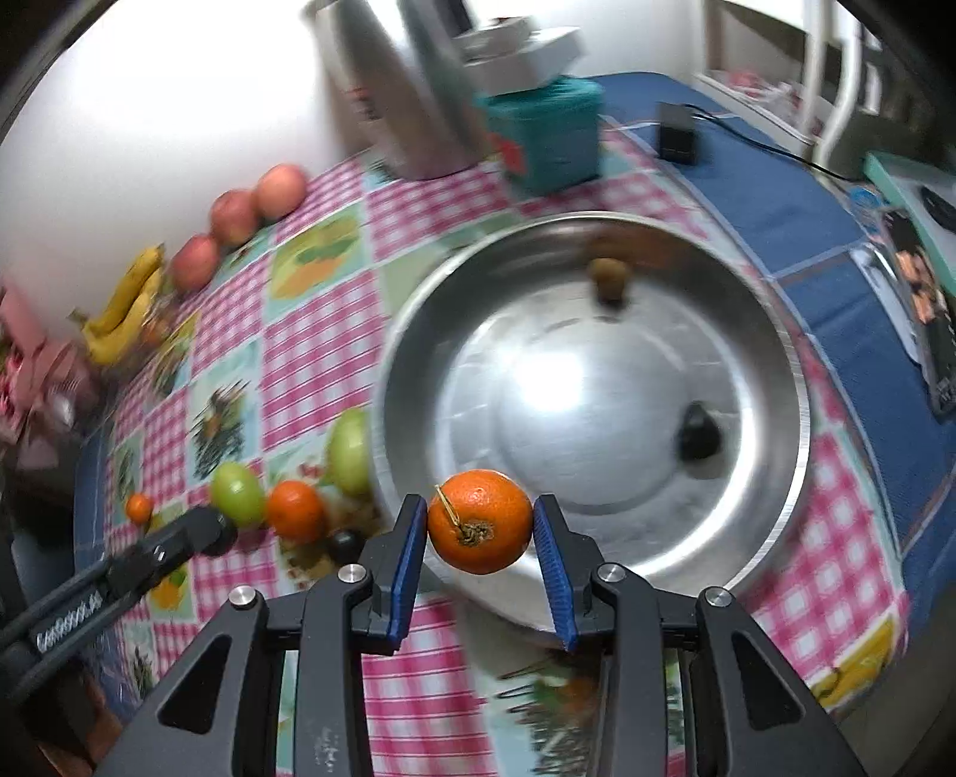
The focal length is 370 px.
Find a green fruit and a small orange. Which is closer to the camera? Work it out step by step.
Green fruit: pixel (346, 452), depth ≈ 18.3 cm
Small orange: pixel (489, 532), depth ≈ 10.7 cm
Comparison: 10.7 < 18.3
Answer: small orange
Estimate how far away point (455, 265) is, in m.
0.209
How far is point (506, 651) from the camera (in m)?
0.156
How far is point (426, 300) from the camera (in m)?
0.207
